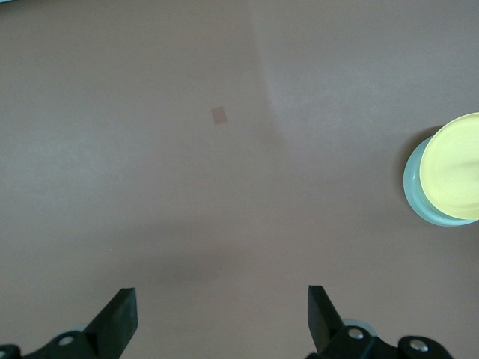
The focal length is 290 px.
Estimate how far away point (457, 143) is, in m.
0.524
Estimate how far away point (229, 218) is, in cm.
56.2
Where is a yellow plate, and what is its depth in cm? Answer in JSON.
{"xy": [450, 162], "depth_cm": 52.8}
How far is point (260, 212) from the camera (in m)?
0.558
